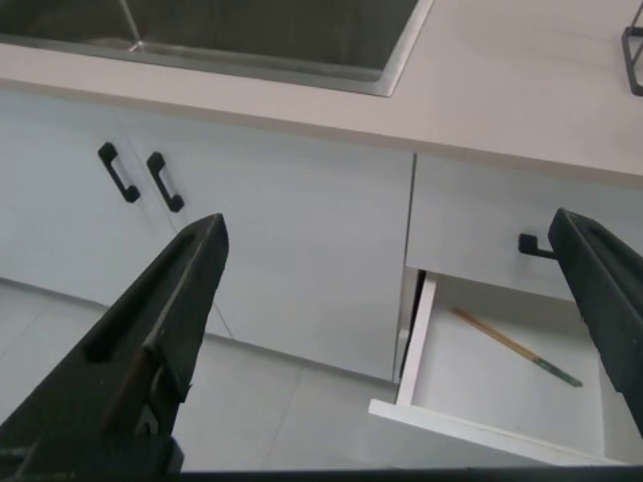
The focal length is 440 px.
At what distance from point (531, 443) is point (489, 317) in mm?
275

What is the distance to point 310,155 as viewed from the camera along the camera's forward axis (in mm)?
466

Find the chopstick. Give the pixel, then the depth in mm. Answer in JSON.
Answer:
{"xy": [513, 344], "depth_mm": 662}

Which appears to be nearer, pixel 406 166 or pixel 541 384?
pixel 406 166

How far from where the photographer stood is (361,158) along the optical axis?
1.461 feet

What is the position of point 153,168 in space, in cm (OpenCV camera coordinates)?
(-20.5, -8.9, 54.6)

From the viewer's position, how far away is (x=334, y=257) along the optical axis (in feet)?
1.966

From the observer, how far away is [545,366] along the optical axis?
637 millimetres

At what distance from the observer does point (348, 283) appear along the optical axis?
0.635m

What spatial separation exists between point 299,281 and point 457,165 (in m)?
0.340

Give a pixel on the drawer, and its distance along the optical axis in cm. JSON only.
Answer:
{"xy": [494, 400], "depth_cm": 61.8}

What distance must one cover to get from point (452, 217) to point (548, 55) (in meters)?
0.215

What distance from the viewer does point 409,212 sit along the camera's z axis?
19.15 inches

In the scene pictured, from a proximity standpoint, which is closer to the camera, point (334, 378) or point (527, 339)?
point (527, 339)

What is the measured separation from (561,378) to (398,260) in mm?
330

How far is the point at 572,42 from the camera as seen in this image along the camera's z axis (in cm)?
49.2

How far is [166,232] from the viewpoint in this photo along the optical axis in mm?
688

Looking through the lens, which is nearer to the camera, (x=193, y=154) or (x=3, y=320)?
(x=193, y=154)

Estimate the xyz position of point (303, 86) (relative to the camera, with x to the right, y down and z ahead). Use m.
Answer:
(-0.020, -0.163, 0.462)
